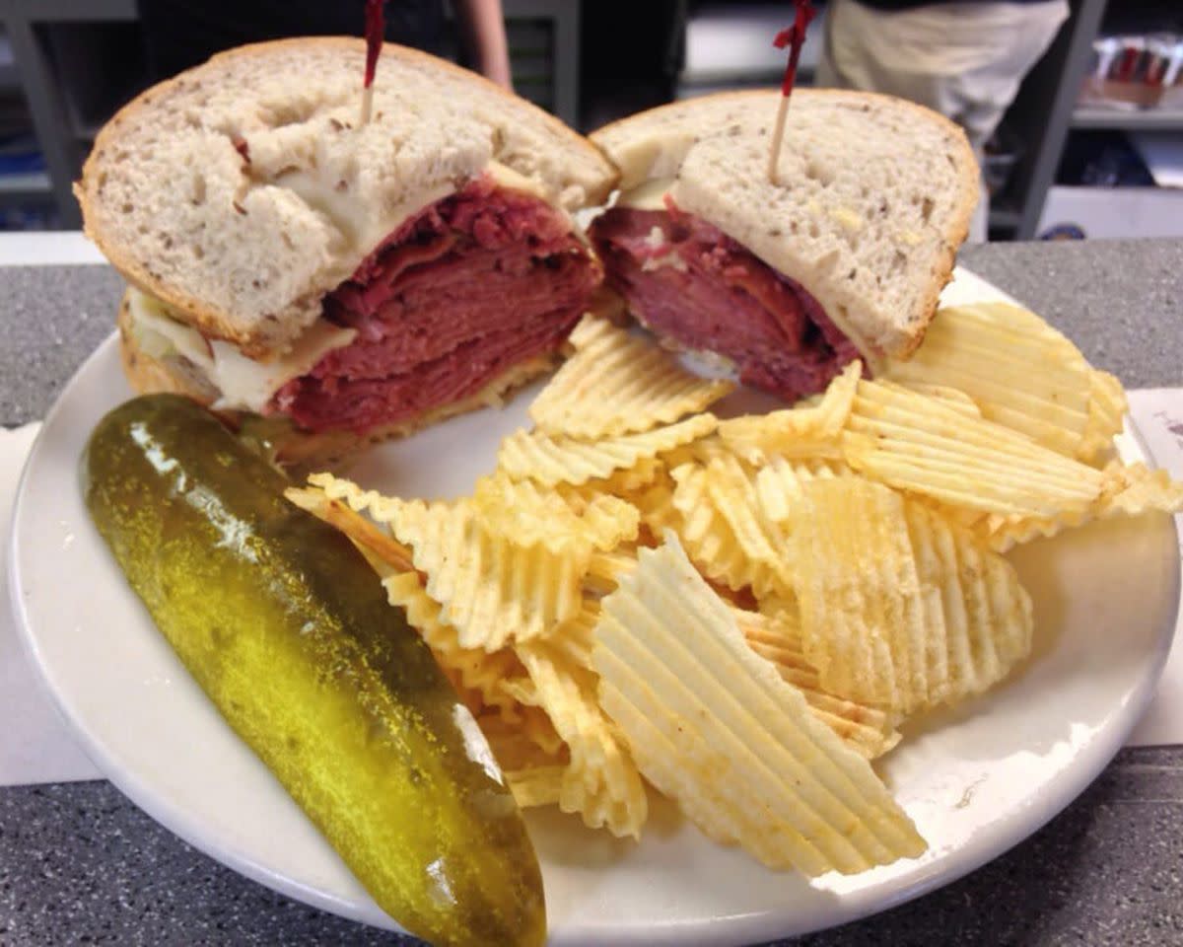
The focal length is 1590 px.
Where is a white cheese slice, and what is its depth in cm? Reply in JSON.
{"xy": [226, 357], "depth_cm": 33.8}
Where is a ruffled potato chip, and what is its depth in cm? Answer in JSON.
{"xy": [734, 730], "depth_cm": 26.1}
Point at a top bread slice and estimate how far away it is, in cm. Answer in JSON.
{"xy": [302, 174], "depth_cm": 33.2}
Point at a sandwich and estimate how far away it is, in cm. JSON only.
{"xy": [341, 237], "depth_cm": 32.8}
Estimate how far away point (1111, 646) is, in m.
0.293
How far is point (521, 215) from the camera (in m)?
0.350
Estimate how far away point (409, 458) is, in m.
0.355
